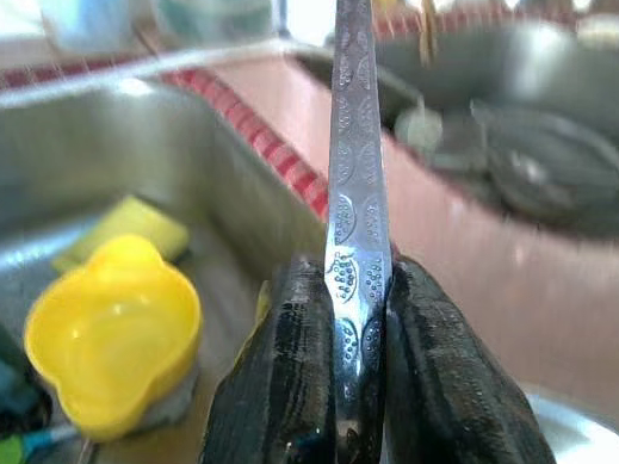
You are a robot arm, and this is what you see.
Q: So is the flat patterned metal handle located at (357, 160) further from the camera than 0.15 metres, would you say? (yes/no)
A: no
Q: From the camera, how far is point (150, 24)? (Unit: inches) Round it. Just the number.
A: 15
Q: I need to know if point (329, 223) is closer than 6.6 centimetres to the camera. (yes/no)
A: no
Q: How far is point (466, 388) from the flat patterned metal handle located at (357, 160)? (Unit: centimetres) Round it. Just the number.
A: 6
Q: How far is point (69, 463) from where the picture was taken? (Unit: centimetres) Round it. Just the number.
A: 30
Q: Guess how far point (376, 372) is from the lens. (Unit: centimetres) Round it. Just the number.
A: 8
